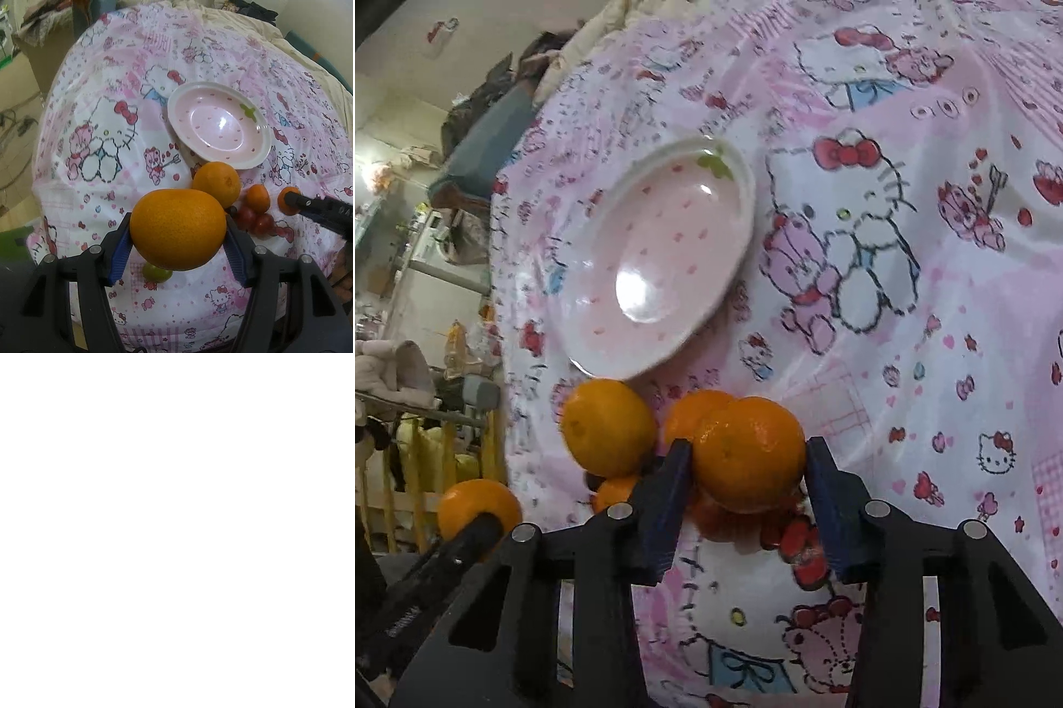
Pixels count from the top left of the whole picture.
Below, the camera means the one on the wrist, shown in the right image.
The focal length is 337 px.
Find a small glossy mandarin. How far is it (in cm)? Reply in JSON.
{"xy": [748, 455], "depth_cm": 10.3}
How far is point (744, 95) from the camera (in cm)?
24.1
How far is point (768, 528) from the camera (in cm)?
14.5
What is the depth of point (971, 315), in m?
0.121
